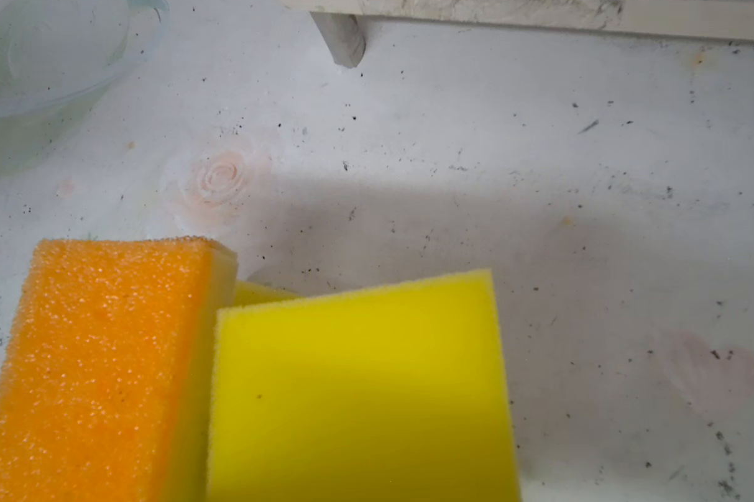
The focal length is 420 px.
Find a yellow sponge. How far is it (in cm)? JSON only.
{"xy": [361, 418], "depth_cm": 9.3}
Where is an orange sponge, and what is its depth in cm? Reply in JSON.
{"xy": [84, 392], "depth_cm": 13.0}
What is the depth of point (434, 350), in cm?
9.3
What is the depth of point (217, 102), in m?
0.294
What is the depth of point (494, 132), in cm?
23.3
